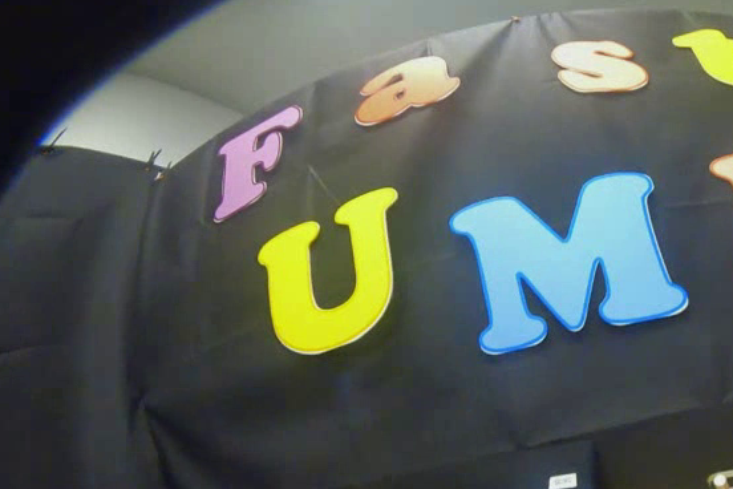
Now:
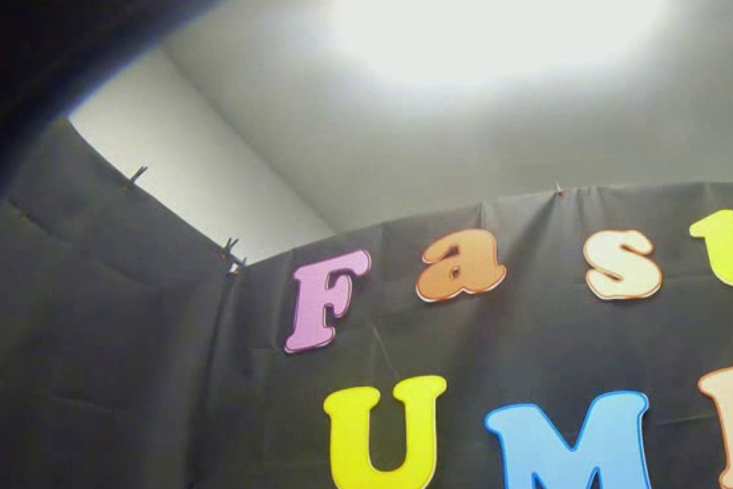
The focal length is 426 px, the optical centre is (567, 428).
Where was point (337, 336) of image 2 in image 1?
[269, 189]
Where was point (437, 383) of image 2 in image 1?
[386, 195]
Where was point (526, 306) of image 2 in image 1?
[488, 111]
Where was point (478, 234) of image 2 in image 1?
[424, 60]
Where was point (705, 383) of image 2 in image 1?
[718, 166]
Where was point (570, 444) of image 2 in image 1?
[561, 235]
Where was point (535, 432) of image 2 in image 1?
[515, 226]
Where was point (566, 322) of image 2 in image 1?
[539, 118]
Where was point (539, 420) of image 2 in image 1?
[518, 212]
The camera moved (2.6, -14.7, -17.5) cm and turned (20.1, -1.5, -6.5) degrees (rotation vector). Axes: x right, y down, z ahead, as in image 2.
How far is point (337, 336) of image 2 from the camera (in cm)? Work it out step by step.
In image 1: (269, 189)
Lens distortion: too large to triangulate
Estimated depth ~ 98.8 cm
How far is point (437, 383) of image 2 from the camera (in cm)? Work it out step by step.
In image 1: (386, 195)
Lens distortion: too large to triangulate
Estimated depth ~ 92.0 cm
